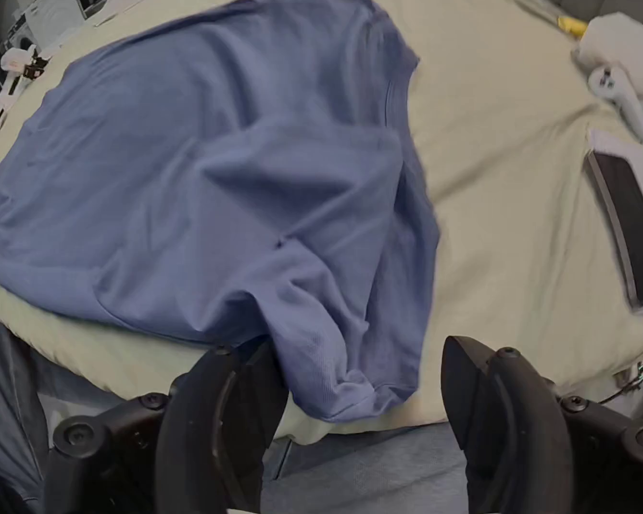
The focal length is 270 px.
Taking the point at 510,253 as the closer one, how much farther is the point at 507,133?
3.1cm
What is the depth value of the point at 419,239?
15.3cm
Tell me the distance from the viewpoint to the point at 445,119.
18.7cm
Camera-to-point at 487,212 range?
15.7cm
How far does the camera sit from the point at 558,275?
13.7cm
How far is the point at 446,276 from where the picture was taken?
14.7cm
